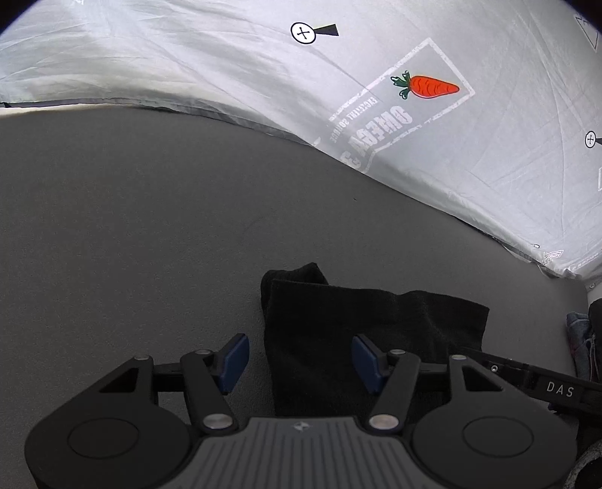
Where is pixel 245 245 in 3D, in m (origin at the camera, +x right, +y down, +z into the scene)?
(-0.045, -0.021, 0.218)

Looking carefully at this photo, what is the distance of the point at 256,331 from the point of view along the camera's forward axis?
184 mm

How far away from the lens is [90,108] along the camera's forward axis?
9.28 inches

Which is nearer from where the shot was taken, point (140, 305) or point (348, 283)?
point (140, 305)

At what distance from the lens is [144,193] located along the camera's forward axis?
20.6 centimetres

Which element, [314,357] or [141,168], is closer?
[314,357]

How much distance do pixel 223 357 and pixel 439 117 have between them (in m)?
0.324

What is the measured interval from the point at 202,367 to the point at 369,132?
0.319m

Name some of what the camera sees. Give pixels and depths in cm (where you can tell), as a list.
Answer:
- dark grey desk (131, 225): 18.6 cm
- black folded garment (360, 328)

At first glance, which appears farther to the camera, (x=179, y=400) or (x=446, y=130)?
(x=446, y=130)

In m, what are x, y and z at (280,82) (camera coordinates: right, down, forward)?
(-0.023, -0.210, 0.259)

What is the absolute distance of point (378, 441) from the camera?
0.052 metres

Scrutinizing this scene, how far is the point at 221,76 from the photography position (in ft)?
0.827

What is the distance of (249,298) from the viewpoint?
0.195 metres

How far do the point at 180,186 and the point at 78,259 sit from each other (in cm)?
11.1

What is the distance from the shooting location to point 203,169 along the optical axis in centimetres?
24.7

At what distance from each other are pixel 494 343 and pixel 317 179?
11.81 inches

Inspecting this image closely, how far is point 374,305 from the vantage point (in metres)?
0.177
